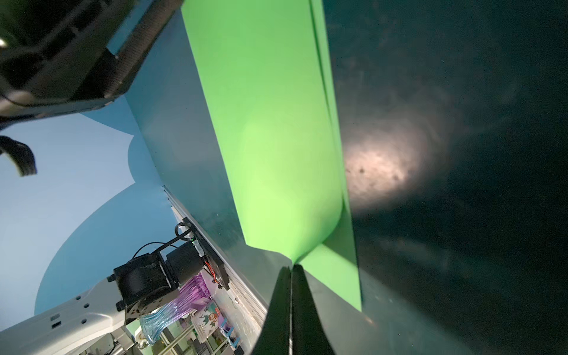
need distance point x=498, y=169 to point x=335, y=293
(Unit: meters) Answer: roughly 0.099 meters
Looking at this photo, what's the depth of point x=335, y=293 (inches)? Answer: About 4.5 inches.
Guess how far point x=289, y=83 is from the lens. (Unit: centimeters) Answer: About 7.6 centimeters from the camera.
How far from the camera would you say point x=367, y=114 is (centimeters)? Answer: 6.2 centimeters.
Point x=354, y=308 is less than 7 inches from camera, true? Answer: yes
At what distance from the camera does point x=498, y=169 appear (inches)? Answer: 1.8 inches, roughly.
